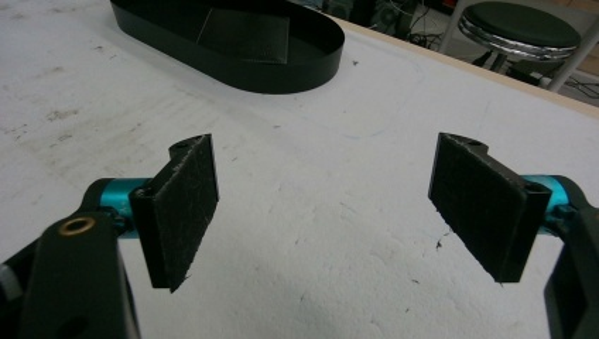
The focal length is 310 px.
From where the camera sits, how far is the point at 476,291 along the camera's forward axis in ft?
0.565

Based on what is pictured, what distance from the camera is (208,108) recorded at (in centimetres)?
26.6

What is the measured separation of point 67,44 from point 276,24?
22.3cm

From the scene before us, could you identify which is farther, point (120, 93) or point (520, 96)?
point (520, 96)

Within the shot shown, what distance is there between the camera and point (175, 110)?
10.21 inches

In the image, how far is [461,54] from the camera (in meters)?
1.848

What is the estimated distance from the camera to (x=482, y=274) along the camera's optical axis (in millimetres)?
179

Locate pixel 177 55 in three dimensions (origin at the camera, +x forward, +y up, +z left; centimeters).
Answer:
(31.2, 11.6, 12.4)

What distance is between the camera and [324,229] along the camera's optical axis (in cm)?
19.1

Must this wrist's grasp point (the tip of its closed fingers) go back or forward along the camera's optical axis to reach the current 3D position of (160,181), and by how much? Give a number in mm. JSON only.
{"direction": "back", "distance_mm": 34}

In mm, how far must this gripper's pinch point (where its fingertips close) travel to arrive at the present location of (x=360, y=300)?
84

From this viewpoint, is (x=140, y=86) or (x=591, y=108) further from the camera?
(x=591, y=108)

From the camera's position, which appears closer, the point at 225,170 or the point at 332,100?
the point at 225,170

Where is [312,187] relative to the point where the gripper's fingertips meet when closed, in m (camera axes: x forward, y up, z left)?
(0.102, -0.006, -0.001)

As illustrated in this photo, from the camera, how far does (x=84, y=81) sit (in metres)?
0.277

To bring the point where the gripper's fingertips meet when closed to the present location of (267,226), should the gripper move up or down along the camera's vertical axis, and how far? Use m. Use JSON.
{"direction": "down", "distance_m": 0.029}

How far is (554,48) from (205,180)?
1041mm

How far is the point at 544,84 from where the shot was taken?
1613 millimetres

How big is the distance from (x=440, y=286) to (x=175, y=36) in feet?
0.996

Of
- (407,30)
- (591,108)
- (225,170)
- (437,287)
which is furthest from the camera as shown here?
(407,30)

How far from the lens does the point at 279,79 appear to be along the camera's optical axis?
0.917ft

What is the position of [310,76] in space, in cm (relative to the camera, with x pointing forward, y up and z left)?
(29.0, 8.7, -1.0)

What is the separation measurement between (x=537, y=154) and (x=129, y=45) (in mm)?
412

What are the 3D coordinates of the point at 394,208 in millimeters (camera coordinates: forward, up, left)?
(208, -27, -65)

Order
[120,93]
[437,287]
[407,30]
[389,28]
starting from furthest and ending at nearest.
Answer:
[407,30] → [389,28] → [120,93] → [437,287]

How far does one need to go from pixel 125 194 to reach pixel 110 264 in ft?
0.099

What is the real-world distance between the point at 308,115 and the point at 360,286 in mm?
155
